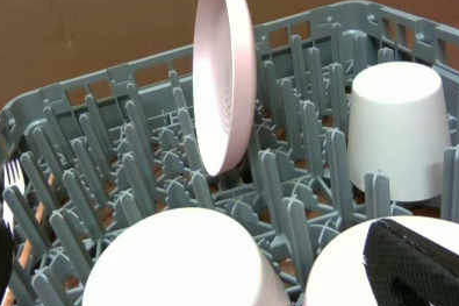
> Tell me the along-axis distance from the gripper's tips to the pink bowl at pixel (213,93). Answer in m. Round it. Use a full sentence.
In the pointing direction, the distance still to close between the jaws and the pink bowl at pixel (213,93) is 0.30 m.
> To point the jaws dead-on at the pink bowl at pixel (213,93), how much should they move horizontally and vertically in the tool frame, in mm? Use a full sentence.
To line the gripper up with the pink bowl at pixel (213,93) in its own frame, it should move 24 mm right and 91 mm down.
